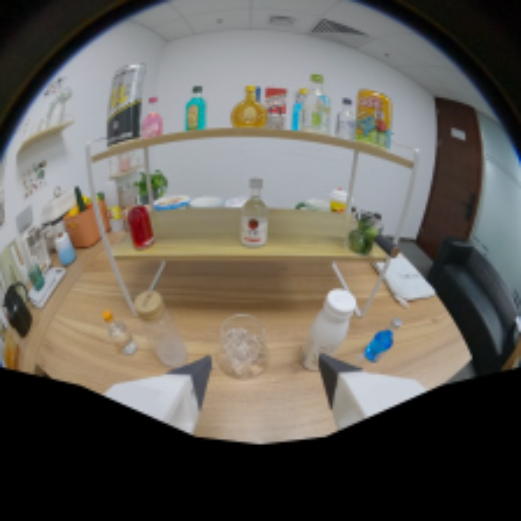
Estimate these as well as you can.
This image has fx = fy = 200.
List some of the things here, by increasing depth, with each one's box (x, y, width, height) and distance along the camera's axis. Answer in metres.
- clear liquor bottle: [302, 74, 28, 61], 0.188 m
- glass jar with lid: [135, 291, 51, 76], 0.232 m
- white bottle: [300, 288, 56, 82], 0.239 m
- glass of ice cubes: [216, 314, 51, 65], 0.259 m
- red bottle: [128, 205, 26, 44], 0.260 m
- small bottle with orange cap: [102, 309, 35, 47], 0.262 m
- teal bottle: [186, 86, 21, 44], 0.266 m
- pink bottle: [142, 98, 21, 42], 0.267 m
- clear liquor bottle: [240, 179, 30, 68], 0.271 m
- small blue bottle: [365, 319, 37, 44], 0.279 m
- yellow liquor bottle: [230, 86, 37, 42], 0.280 m
- white bottle: [335, 98, 21, 42], 0.282 m
- two-tier wooden shelf: [86, 128, 333, 186], 0.337 m
- white bottle: [105, 179, 18, 54], 0.643 m

